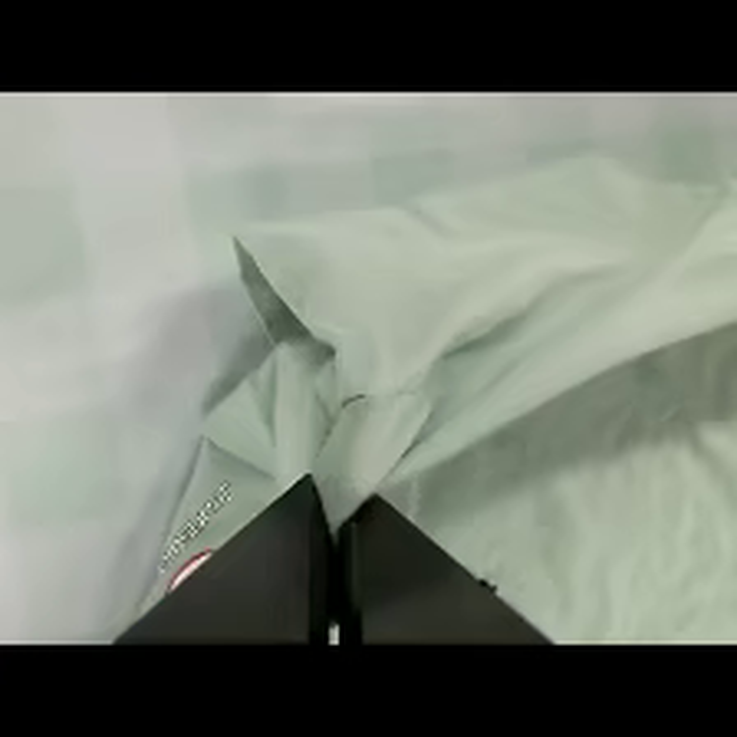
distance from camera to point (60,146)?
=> The camera is 27.7 cm from point (60,146).
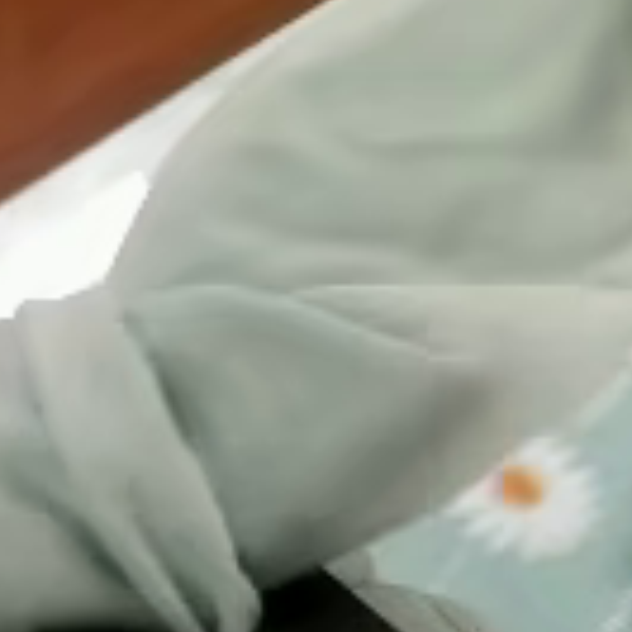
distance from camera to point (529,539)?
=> The camera is 86.0 cm from point (529,539).
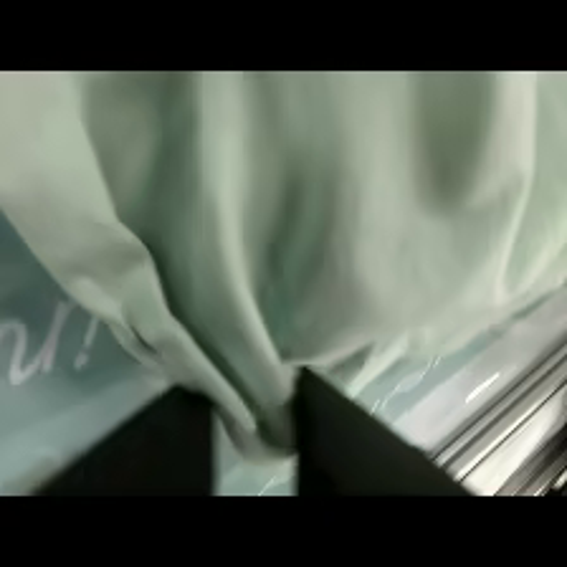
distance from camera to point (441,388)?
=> The camera is 31.3 cm from point (441,388).
